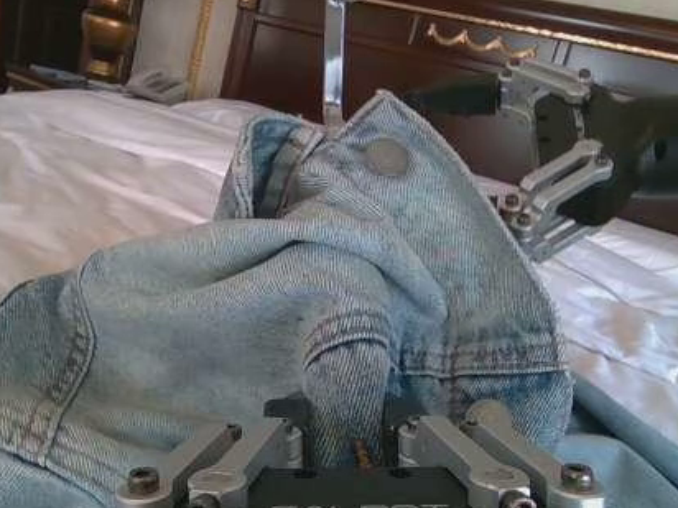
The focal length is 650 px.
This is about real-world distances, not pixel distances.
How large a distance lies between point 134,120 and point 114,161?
282 mm

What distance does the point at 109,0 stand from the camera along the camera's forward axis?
8.513 ft

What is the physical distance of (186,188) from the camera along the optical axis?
3.566 ft

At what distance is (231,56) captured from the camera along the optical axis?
2541mm

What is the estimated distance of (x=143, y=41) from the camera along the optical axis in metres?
2.87

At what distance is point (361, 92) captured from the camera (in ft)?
7.46

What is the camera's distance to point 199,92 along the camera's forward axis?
2699 millimetres

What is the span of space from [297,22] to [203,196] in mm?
1528

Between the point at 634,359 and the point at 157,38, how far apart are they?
2.54 metres

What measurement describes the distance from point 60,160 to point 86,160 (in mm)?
59

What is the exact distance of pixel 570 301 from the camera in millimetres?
950

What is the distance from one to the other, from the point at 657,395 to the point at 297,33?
196.7cm

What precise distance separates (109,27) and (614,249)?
2.10 meters

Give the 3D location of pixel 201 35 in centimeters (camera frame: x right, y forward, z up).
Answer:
(-57.1, 266.8, 90.6)

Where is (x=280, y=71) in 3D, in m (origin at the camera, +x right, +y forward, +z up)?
(-0.223, 2.449, 0.689)

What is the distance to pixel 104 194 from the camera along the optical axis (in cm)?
95.6

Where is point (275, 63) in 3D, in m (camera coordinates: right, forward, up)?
(-0.243, 2.457, 0.723)

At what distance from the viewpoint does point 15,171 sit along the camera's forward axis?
36.56 inches
